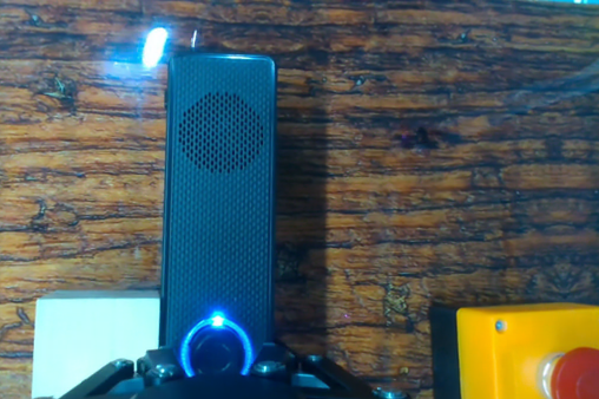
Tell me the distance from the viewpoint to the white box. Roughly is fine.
26 cm
